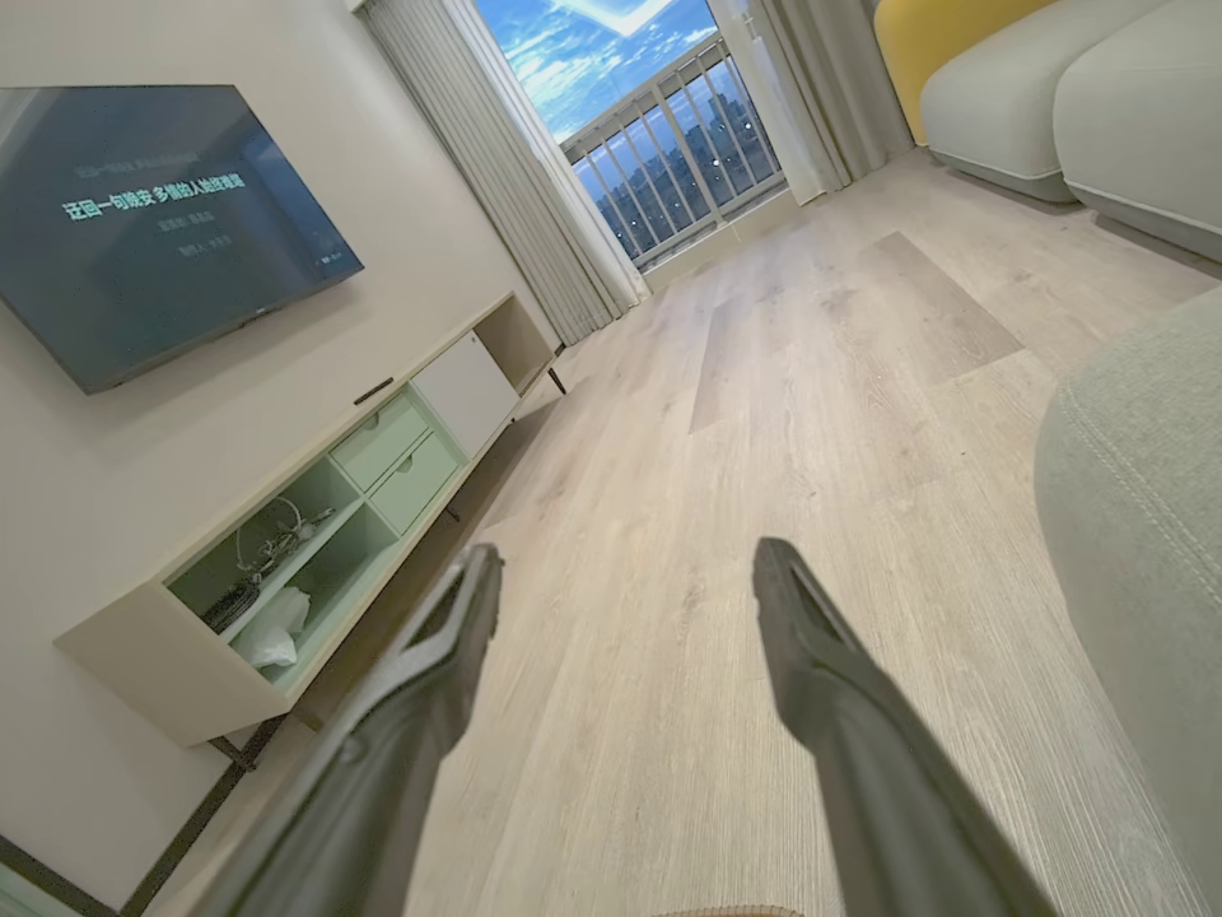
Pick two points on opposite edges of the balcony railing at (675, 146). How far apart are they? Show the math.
Real span ~ 89.1 cm
Endpoints: (639, 90), (722, 221)
Span in pixels = sqrt((722 - 639)**2 + (221 - 90)**2) = 155 px
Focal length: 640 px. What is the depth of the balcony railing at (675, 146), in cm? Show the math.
Depth = focal length * real span / span in pixels = 640 * 89.1 / 155 = 367.9 cm
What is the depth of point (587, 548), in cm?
146.6
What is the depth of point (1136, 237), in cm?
126.2
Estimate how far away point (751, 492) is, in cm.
126.1
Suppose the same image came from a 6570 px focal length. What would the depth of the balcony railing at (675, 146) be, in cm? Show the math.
Depth = focal length * real span / span in pixels = 6570 * 89.1 / 155 = 3776.7 cm
